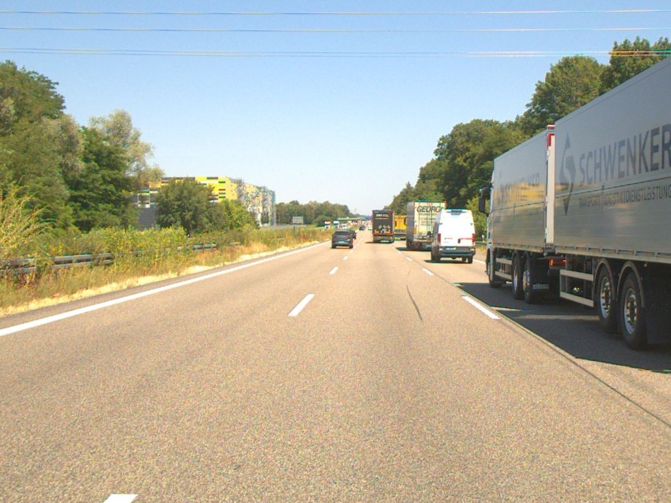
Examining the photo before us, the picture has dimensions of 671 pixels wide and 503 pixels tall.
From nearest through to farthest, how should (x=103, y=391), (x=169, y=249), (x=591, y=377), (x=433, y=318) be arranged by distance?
(x=103, y=391), (x=591, y=377), (x=433, y=318), (x=169, y=249)

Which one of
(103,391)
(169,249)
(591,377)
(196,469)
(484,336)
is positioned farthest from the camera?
(169,249)

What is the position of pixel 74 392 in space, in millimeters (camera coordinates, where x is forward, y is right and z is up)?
(9130, -2441, -1258)

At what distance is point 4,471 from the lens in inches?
245

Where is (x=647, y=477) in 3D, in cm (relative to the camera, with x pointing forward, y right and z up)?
(606, 202, -139)

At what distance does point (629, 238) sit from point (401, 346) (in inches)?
135

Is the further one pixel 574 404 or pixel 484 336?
pixel 484 336

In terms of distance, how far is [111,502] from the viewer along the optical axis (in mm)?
5453

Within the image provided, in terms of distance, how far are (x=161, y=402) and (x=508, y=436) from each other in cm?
317

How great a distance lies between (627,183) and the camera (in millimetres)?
13039

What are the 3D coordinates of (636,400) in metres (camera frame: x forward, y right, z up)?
(8.76, 2.80, -1.33)

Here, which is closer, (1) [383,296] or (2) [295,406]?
(2) [295,406]

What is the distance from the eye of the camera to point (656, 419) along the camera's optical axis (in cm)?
784

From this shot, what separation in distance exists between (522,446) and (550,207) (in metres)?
12.1

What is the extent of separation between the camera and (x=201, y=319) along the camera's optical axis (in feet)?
54.3

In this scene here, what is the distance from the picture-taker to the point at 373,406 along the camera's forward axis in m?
8.48

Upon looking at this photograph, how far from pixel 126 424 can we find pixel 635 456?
391 centimetres

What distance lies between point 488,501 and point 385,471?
0.99 metres

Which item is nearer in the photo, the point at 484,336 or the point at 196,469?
the point at 196,469

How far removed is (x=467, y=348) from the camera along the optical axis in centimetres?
1264

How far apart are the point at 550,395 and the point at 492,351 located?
3.26m

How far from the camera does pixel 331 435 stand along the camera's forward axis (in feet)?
23.8

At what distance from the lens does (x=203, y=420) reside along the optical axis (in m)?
7.73
